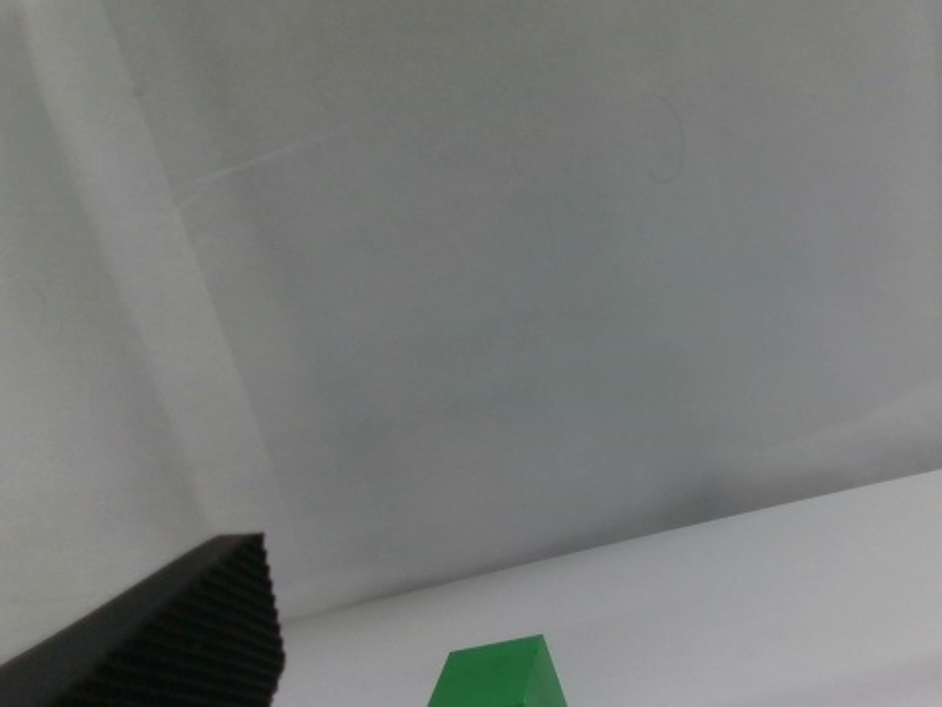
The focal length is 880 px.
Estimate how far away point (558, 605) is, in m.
0.55
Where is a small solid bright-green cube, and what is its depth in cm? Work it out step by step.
Position in the image: (499, 674)
Edge pixels: (442, 671), (554, 671)
Span in pixels = 554 - 442 = 112 px
Real span ≈ 5.4 cm
Depth = focal length * real span / span in pixels = 880 * 5.4 / 112 = 42.4 cm
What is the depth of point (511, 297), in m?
0.58
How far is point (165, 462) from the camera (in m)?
0.60
